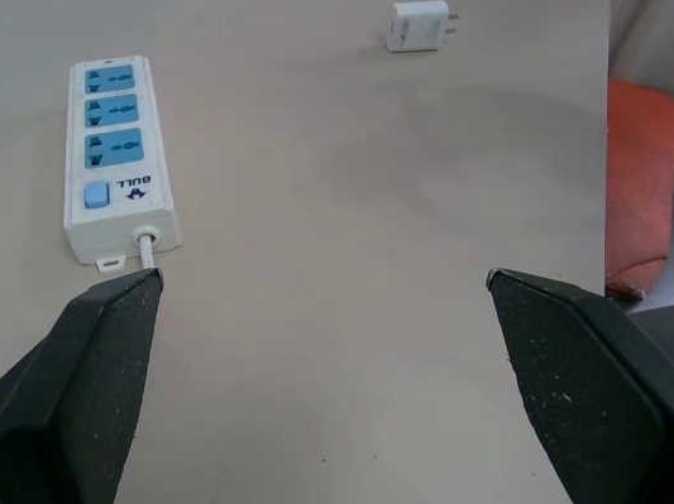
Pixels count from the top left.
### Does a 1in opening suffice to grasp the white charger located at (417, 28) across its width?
Nope.

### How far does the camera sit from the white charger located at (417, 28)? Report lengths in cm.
42.1

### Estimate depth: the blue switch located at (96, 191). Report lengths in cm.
25.0

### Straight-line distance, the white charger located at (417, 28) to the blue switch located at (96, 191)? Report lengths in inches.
12.4

